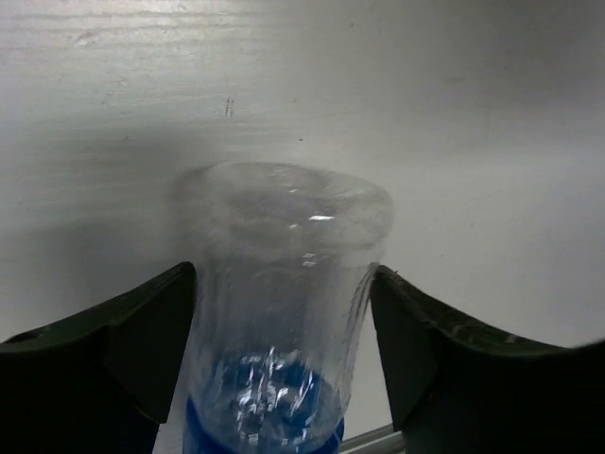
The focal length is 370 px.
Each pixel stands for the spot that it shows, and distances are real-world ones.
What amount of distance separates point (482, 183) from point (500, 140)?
2.3 cm

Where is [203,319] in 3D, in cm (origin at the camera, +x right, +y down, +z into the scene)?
(-4.1, 3.9, 16.5)

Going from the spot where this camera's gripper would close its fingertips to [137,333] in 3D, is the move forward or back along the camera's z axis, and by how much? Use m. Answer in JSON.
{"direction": "back", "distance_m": 0.053}

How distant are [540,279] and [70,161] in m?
0.272

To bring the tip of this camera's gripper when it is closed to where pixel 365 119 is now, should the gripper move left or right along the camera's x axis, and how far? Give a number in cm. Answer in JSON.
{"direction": "right", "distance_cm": 3.5}

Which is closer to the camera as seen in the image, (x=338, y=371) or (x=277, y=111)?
(x=277, y=111)

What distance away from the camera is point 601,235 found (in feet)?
0.822

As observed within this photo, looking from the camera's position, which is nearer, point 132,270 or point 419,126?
point 132,270

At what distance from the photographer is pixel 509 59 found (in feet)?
0.569

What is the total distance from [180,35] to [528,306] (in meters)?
0.261

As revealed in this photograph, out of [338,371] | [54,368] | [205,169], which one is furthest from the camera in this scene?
[338,371]

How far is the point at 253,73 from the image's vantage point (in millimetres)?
137

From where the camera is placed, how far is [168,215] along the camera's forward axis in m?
0.144

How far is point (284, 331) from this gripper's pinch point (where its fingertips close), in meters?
0.039

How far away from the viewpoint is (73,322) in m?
0.087

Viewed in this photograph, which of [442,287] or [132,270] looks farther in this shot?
[442,287]

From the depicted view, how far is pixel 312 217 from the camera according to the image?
16.5cm

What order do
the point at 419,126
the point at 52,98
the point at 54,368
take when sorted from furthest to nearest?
1. the point at 419,126
2. the point at 52,98
3. the point at 54,368

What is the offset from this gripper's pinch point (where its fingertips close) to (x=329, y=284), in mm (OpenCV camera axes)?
(22, 9, 31)

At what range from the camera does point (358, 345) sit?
0.205 meters

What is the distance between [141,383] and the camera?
99 mm

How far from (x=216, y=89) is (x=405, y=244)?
0.118 metres

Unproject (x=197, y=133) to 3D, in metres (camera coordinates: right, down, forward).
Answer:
(-0.036, -0.036, 0.137)

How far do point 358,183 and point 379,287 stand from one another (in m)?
0.055

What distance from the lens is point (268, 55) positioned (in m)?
0.136

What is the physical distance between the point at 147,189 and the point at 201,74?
46 mm

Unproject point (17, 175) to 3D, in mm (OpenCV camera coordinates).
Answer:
(-93, -18, 122)
